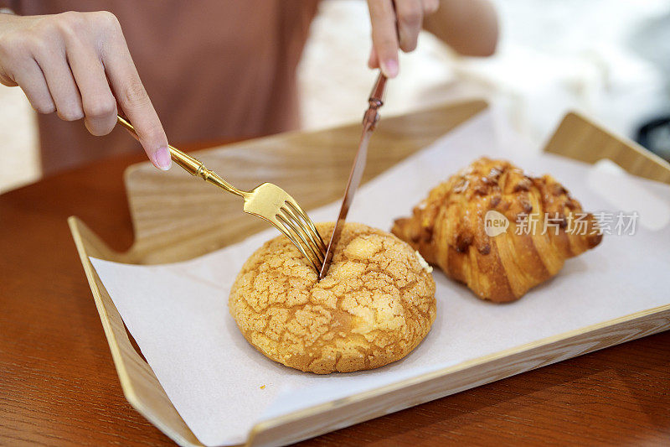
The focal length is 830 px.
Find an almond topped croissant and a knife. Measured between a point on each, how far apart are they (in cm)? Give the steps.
Almond topped croissant: pixel (499, 228), depth ≈ 48.2 cm
Knife: pixel (356, 168), depth ≈ 48.3 cm
Gap in the image plane ≈ 9.1 cm
Depth gap = 48.3 - 48.2 = 0.1 cm
Straight-line distance = √(gap in the image plane² + depth gap²) = √(9.1² + 0.1²) = 9.1 cm
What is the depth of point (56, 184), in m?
0.591
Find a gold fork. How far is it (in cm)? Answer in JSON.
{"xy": [260, 205], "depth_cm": 44.1}
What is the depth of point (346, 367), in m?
0.425
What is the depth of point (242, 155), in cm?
59.1
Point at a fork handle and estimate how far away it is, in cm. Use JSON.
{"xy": [188, 163], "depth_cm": 42.1}
